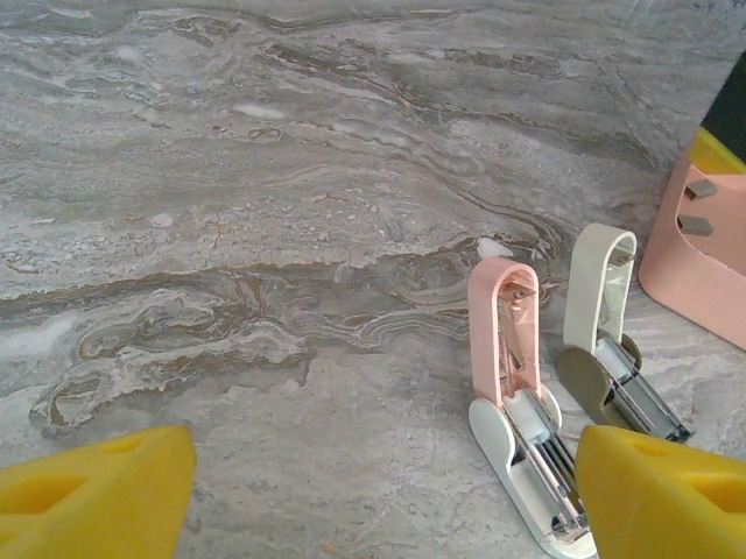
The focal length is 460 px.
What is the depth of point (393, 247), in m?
0.251
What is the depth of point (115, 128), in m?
0.272
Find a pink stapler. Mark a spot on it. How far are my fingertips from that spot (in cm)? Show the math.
Where the fingertips would meet: pixel (385, 452), depth ≈ 9.3 cm
Pink stapler: pixel (514, 412), depth ≈ 18.0 cm
Forward = object depth - fingertip depth = 18.0 - 9.3 = 8.7 cm
Right of the fingertips ≈ 5.2 cm
Down from the fingertips ≈ 1.7 cm
Distance = √(forward² + right² + down²) = √(8.7² + 5.2² + 1.7²) = 10.3 cm
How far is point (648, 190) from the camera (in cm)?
33.2
